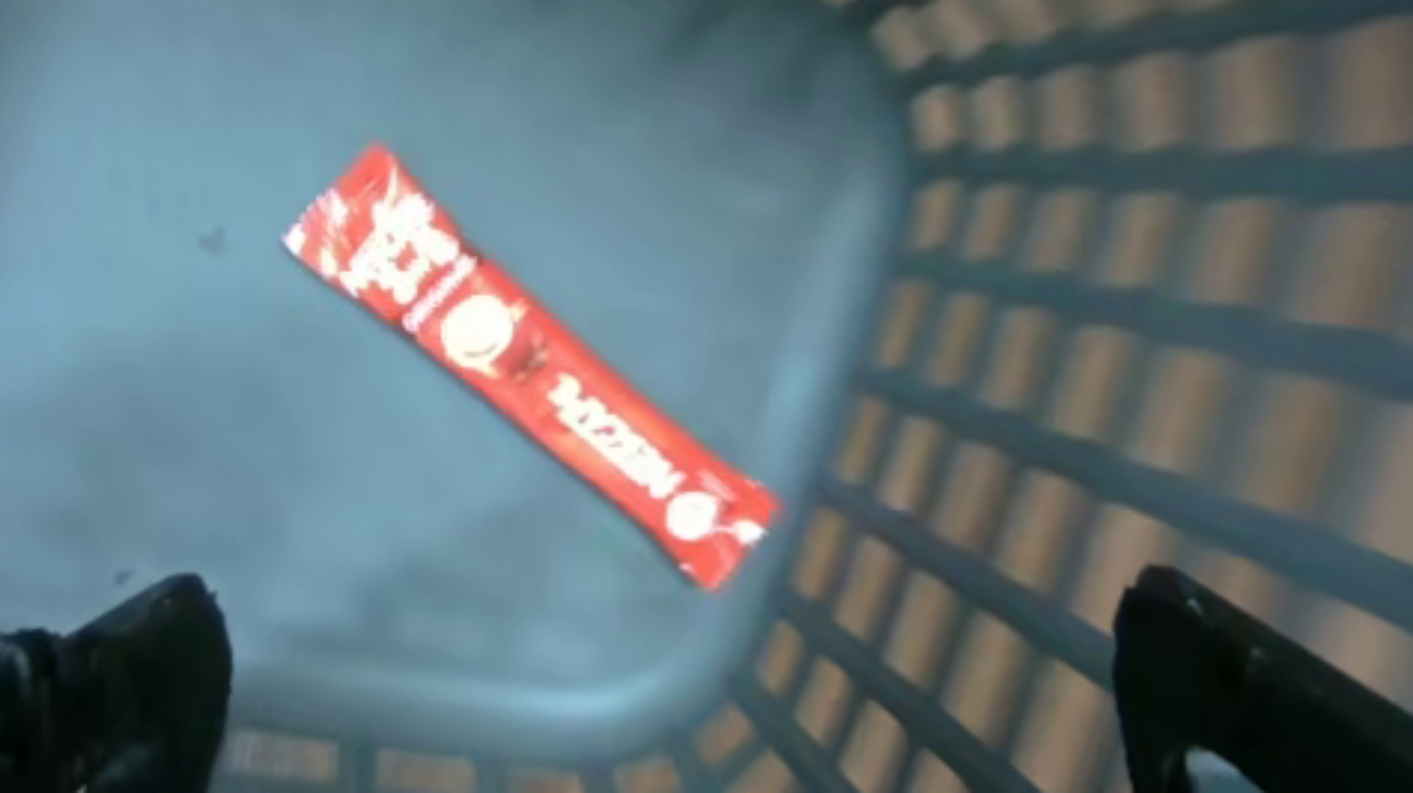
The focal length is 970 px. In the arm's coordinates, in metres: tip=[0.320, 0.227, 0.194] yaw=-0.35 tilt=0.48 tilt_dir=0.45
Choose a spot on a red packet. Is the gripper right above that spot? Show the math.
Red packet: pixel (380, 239)
Spot straight below the gripper: (448, 338)
Offset right in the image ≈ -0.016 m
Offset up in the image ≈ 0.027 m
Image right, in the arm's axes = (cos(yaw), sin(yaw)) = (cos(-0.35), sin(-0.35)) = (0.939, -0.343)
Image up, in the arm's axes = (-sin(yaw), cos(yaw)) = (0.343, 0.939)
Move = offset right × image right + offset up × image up = -0.016 × (0.939, -0.343) + 0.027 × (0.343, 0.939) = (-0.006, 0.031) m
Goal = tip + move = (0.320, 0.227) + (-0.006, 0.031) = (0.314, 0.258) m
Distance to move = √((-0.006)² + 0.031²) = 0.032 m
Lined up (within 0.02 m)? 0.032 ≥ 0.02, so no
